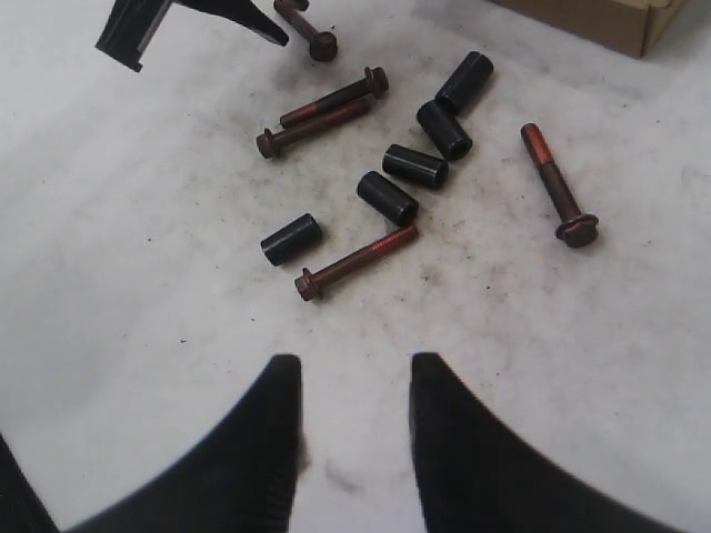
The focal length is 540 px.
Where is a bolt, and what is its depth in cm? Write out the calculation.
Location: (356, 258)
Edges: (298, 289), (414, 240)
Apparent span = √((414 − 298)² + (289 − 240)²) = 126 px
Real span ≈ 7.1 cm
Depth = focal length × real span / apparent span = 540 × 7.1 / 126 = 30.4 cm
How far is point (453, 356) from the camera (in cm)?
27.9
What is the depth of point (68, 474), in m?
0.328
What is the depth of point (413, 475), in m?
0.266
